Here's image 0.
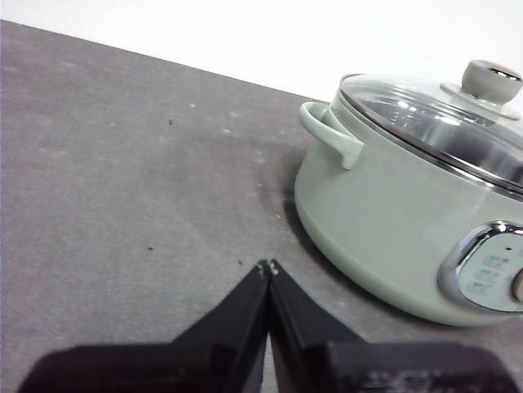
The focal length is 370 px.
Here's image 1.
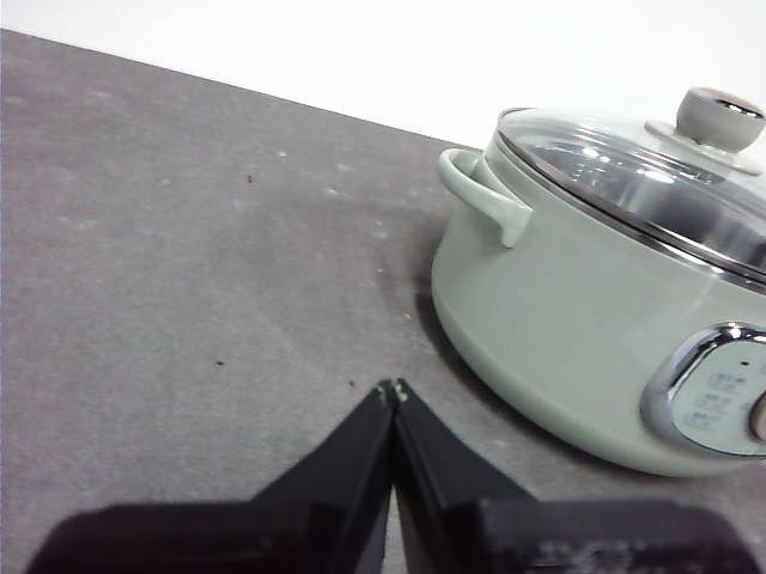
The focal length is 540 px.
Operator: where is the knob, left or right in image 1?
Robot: right
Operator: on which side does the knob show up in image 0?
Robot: right
